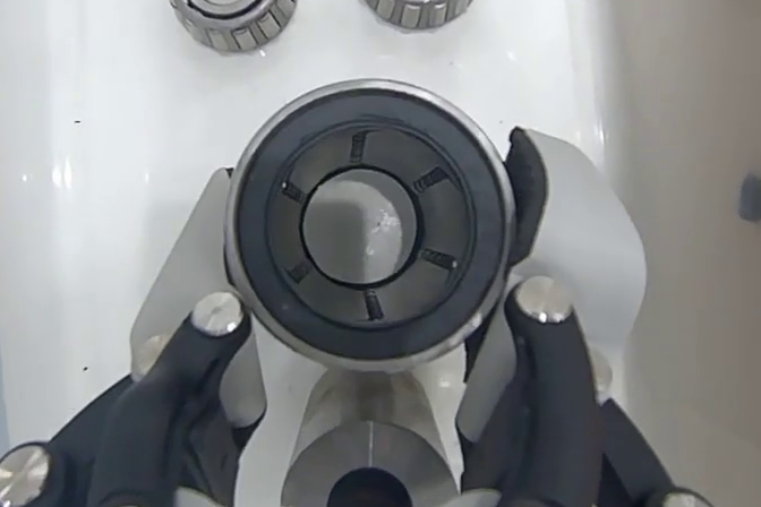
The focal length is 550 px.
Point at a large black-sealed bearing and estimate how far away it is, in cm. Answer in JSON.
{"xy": [276, 186], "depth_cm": 10.2}
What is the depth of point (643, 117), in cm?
15.2
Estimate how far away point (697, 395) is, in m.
0.14
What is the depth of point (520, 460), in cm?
6.7
